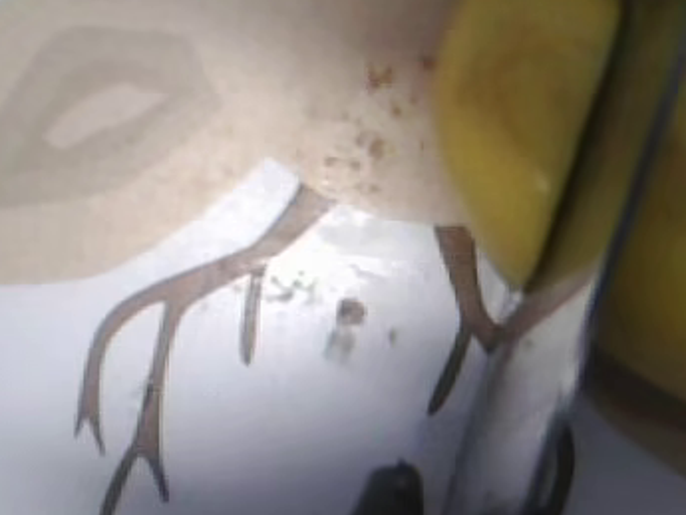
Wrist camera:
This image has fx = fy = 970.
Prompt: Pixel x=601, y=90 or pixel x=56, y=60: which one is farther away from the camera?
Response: Pixel x=56, y=60

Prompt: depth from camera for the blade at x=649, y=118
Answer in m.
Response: 0.090 m

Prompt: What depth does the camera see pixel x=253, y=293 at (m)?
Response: 0.122 m

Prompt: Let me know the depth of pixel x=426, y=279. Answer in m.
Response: 0.119 m

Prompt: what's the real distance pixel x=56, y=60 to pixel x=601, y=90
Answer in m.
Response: 0.065 m

